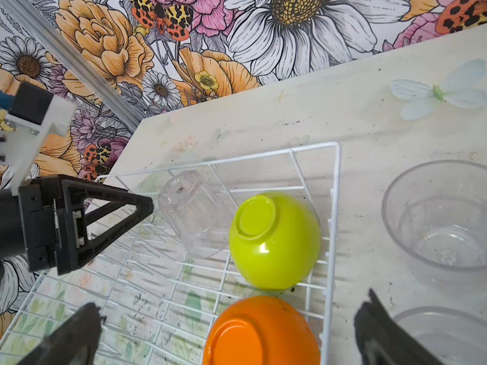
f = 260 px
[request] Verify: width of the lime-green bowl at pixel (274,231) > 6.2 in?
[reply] no
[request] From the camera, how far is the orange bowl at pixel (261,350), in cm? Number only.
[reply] 21.0
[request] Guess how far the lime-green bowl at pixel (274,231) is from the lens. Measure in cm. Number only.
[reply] 26.5
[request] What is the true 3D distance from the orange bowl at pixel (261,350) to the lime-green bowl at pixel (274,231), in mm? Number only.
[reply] 97
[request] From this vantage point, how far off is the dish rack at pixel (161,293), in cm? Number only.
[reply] 40.8
